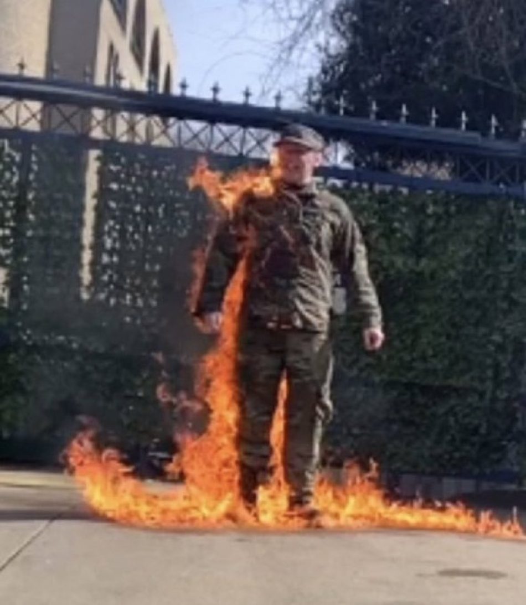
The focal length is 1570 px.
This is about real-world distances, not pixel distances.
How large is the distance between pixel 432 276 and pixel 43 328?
105 inches

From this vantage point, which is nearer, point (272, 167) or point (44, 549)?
point (44, 549)

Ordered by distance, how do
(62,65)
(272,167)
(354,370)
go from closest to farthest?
(272,167) < (354,370) < (62,65)

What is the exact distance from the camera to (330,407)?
304 inches

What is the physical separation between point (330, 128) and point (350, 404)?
188 centimetres

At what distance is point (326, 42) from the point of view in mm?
14344

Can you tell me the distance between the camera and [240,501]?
7.53 m

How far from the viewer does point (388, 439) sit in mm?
10781

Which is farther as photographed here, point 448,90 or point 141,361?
point 448,90

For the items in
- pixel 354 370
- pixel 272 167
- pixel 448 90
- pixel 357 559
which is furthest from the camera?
pixel 448 90

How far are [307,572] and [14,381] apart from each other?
5.11m

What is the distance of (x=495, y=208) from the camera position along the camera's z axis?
418 inches

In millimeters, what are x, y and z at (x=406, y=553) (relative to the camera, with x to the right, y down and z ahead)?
(600, 1051, 6590)

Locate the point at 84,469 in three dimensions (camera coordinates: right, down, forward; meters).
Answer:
(-1.09, 1.02, 9.57)

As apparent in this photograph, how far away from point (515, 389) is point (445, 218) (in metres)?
1.26

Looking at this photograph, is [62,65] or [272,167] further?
[62,65]

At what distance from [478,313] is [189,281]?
1967mm

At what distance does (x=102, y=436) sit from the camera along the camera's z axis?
1080cm

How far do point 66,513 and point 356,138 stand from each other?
4.04 meters

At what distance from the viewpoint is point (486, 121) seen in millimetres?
14391

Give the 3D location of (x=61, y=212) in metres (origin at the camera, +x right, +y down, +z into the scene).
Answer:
(-1.36, -0.61, 10.66)

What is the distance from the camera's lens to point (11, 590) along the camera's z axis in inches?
216

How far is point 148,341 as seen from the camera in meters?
10.7
